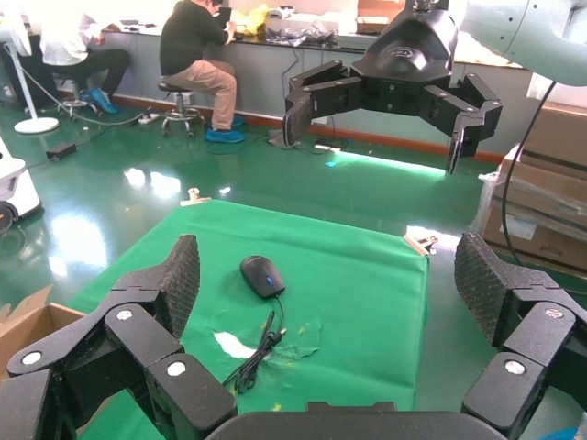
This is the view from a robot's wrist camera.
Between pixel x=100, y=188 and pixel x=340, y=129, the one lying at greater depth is pixel x=340, y=129.
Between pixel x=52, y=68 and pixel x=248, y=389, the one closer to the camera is pixel x=248, y=389.
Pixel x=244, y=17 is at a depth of 3.3 m.
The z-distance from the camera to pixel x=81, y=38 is 3.5 m.
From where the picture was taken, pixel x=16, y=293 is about 1.9 m away.
